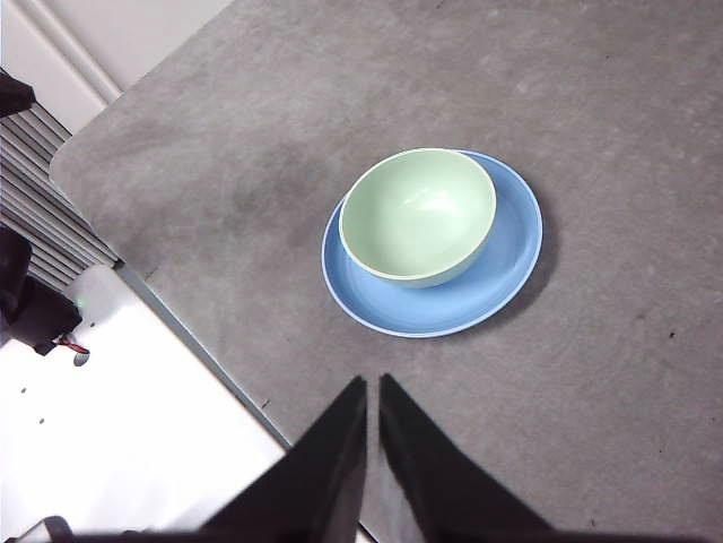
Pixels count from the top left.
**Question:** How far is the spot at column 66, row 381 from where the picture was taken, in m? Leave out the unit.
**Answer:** 0.522

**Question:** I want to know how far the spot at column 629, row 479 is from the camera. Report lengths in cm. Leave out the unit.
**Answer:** 34.3

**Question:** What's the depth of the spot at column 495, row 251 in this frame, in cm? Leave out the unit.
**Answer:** 44.7

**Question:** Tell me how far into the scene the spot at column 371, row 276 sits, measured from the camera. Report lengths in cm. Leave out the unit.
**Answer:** 47.5

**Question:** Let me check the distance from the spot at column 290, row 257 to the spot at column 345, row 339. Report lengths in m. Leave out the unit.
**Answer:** 0.115

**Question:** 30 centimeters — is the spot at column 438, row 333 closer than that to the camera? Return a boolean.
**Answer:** False

